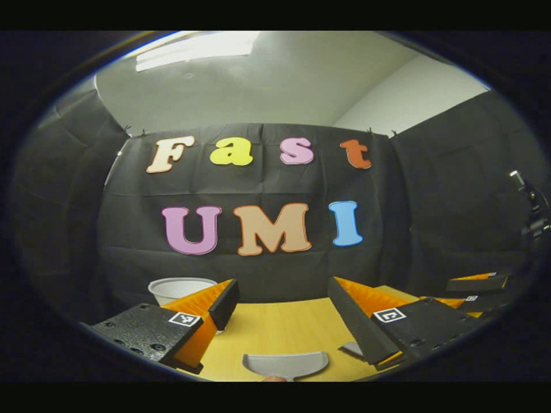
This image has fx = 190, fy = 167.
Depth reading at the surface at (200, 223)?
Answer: Looks like 23.1 in.
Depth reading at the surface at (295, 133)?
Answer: Looks like 27.4 in.
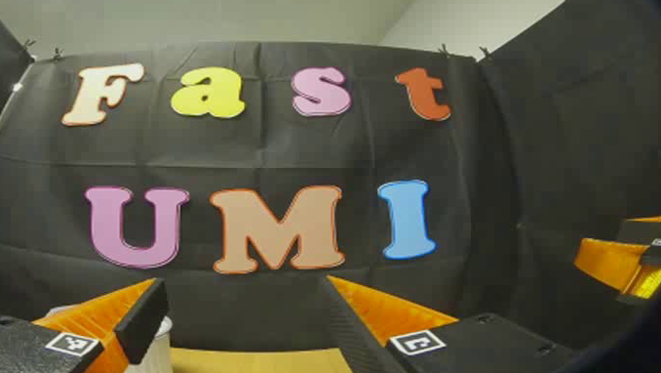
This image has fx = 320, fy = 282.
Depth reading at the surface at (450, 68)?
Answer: Looks like 29.8 in.
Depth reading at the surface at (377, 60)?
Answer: Looks like 29.0 in.
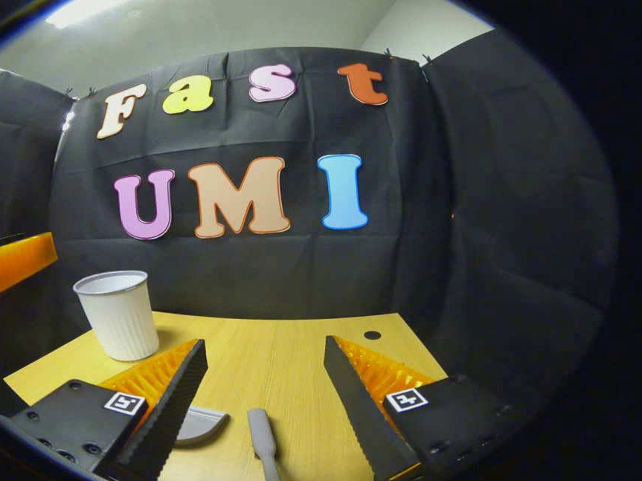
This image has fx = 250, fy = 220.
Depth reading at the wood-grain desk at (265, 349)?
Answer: Looks like 17.7 in.
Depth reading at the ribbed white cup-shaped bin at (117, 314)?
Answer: Looks like 12.0 in.
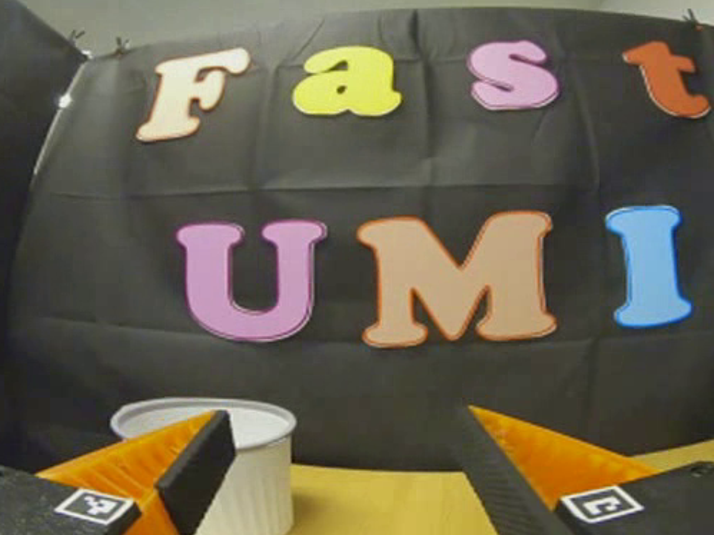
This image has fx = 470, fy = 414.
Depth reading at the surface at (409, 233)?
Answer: Looks like 23.5 in.
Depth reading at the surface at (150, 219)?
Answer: Looks like 25.5 in.
